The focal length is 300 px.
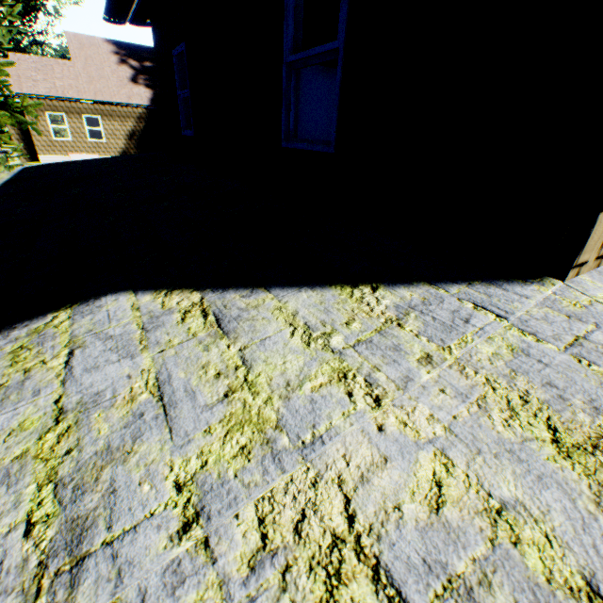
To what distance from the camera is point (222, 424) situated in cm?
112

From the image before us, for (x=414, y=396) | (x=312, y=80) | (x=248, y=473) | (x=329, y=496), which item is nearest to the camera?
(x=329, y=496)

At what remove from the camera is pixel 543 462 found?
0.90 meters

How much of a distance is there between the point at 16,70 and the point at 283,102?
26843 mm

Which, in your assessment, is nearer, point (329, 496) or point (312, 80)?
point (329, 496)

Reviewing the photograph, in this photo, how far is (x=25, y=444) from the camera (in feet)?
3.75

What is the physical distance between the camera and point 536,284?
5.28 feet

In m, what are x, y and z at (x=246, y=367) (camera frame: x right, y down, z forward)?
(-0.25, 0.30, 1.34)

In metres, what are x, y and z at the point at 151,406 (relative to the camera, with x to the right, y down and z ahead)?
(-0.61, 0.43, 1.22)

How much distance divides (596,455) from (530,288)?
922 millimetres

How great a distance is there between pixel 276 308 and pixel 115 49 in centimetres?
3209

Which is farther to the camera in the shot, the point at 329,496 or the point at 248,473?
the point at 248,473

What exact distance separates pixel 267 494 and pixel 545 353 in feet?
3.94

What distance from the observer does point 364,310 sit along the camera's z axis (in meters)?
1.59

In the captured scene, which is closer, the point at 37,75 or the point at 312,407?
the point at 312,407

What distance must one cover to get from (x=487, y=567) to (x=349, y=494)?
354 millimetres

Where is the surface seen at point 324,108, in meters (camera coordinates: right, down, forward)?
(0.83, -6.92, 10.84)

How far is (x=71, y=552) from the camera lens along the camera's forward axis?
84 cm

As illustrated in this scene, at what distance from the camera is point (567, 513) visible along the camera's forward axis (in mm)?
789

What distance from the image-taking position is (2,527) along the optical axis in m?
0.91

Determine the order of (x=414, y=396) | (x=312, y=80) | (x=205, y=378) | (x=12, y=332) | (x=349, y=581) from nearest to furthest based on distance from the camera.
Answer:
(x=349, y=581) → (x=414, y=396) → (x=205, y=378) → (x=12, y=332) → (x=312, y=80)

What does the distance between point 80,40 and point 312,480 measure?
1308 inches

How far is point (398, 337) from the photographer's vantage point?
4.57 feet
